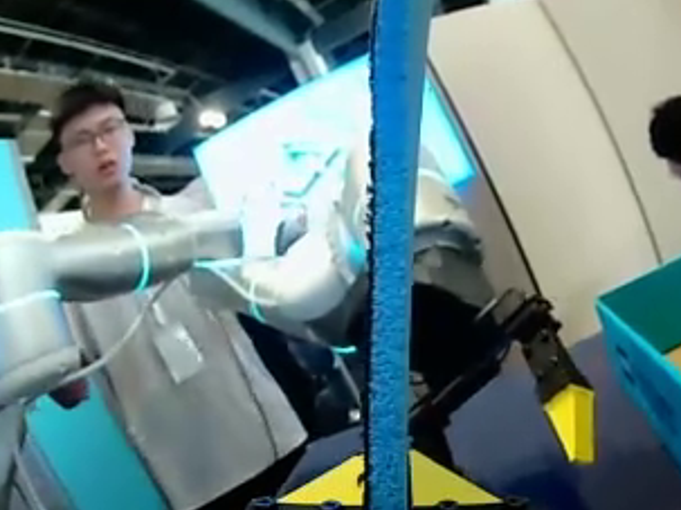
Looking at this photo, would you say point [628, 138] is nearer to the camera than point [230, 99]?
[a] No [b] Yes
b
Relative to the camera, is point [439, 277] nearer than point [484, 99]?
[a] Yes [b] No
a
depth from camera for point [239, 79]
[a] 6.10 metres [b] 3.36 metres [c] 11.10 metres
a
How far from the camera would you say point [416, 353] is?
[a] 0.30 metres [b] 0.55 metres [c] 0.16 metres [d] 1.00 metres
a
